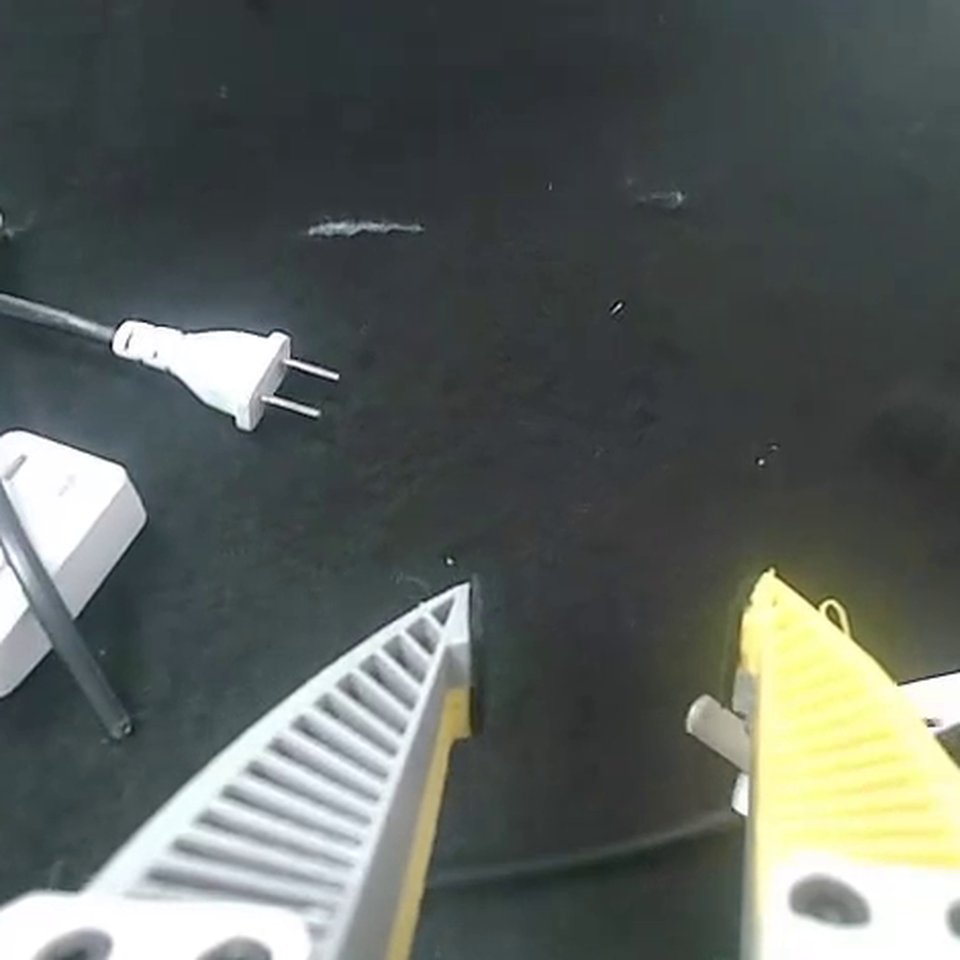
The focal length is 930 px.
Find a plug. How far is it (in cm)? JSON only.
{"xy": [235, 368], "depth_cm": 22.5}
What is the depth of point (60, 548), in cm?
18.1
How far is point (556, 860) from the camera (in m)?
0.179
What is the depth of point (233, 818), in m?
0.086
